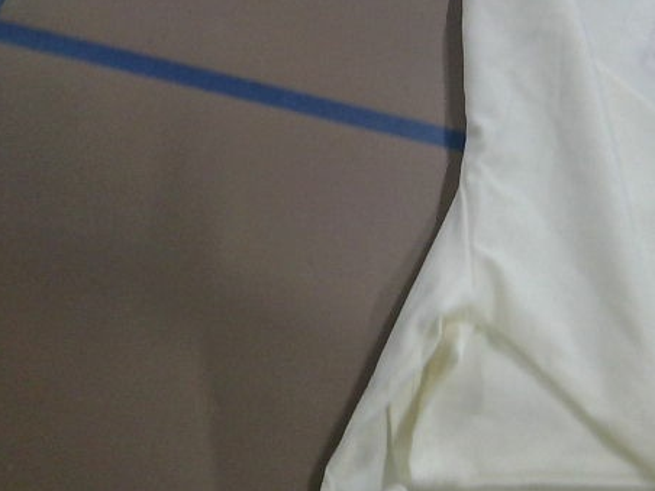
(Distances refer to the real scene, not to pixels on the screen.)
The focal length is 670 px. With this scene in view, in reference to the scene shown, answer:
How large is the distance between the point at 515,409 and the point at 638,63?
0.186m

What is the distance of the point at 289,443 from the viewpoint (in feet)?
0.938

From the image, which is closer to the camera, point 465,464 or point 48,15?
point 465,464

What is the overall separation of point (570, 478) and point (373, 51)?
214 millimetres

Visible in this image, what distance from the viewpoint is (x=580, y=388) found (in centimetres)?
29.6

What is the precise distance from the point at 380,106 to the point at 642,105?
133mm

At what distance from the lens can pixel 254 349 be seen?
0.292 meters

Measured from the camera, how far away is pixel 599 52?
1.093 feet

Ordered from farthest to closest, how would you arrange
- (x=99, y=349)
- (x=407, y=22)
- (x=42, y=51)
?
(x=407, y=22) → (x=42, y=51) → (x=99, y=349)

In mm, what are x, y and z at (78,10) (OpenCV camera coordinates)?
(-116, -110, 312)

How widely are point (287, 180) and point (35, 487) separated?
161 mm

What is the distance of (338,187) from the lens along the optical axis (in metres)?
0.310

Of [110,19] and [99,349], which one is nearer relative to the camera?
[99,349]

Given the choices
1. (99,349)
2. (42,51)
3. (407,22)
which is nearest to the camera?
(99,349)

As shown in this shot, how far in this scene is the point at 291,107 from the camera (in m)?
0.314

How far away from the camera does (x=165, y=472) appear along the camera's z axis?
0.278 m

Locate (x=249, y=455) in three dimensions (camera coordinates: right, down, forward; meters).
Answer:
(-0.032, 0.086, 0.283)

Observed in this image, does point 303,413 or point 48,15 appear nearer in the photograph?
point 303,413

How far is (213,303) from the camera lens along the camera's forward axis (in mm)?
293

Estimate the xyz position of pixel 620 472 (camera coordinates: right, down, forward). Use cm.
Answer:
(12.7, 9.8, 29.5)

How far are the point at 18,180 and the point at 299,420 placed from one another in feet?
0.522

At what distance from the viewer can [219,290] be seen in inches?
11.60

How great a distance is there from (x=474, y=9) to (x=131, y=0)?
168 millimetres
